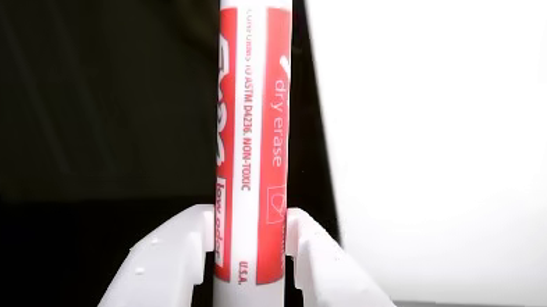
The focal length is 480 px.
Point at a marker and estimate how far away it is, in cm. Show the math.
Position in the image: (259, 149)
Edge pixels: (219, 89), (288, 90)
Size in pixels = sqrt((288 - 219)**2 + (90 - 89)**2) = 69 px
Physical size ~ 2.1 cm
Depth = focal length * physical size / size in pixels = 480 * 2.1 / 69 = 14.6 cm
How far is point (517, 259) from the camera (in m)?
0.283
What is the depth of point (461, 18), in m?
0.235
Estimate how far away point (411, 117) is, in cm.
26.4
